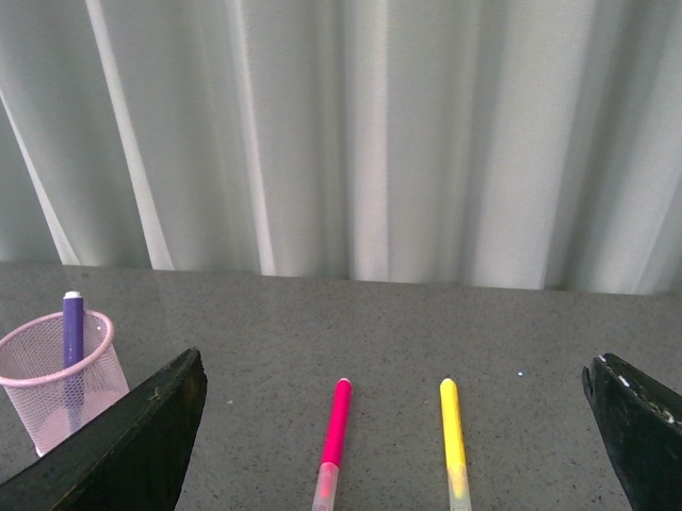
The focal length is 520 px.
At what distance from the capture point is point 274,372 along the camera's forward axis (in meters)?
0.498

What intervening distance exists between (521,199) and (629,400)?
514 millimetres

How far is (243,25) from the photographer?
0.497 metres

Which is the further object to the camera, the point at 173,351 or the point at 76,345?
the point at 173,351

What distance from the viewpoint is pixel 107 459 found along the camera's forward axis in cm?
6.8

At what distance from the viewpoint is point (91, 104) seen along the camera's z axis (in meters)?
0.604

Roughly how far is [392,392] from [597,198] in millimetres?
334

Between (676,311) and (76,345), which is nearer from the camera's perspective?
(76,345)

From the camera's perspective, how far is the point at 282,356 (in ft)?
1.701

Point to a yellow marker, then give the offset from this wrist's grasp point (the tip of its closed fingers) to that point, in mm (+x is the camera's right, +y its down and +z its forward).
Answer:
[451, 439], offset (78, 125, 302)

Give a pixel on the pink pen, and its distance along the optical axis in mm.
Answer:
(334, 431), 416 mm

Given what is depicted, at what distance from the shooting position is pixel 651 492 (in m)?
0.079

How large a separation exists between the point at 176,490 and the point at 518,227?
553 mm

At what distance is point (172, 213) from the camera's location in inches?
25.21

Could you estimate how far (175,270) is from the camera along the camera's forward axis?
692mm

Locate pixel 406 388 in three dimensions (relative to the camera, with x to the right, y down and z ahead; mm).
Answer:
(60, 122, 469)

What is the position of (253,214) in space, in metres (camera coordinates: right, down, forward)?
(-0.109, -0.051, 0.637)

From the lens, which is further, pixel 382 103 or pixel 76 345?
pixel 382 103

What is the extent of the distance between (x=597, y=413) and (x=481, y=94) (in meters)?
0.484
